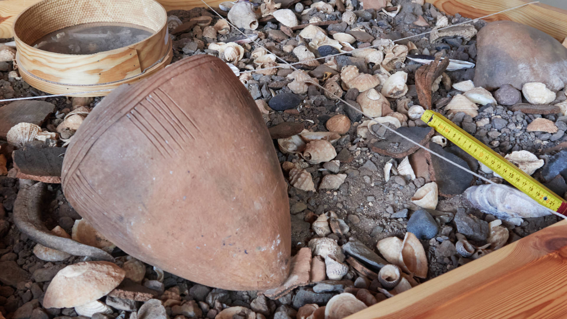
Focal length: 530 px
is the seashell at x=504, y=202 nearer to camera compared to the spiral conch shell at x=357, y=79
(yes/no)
Yes

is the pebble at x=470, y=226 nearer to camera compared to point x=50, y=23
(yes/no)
Yes

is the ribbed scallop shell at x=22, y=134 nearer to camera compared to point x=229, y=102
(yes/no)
No

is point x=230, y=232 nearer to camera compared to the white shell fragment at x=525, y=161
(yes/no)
Yes

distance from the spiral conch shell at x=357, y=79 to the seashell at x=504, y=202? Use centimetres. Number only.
25.6

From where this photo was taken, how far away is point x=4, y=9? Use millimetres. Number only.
798

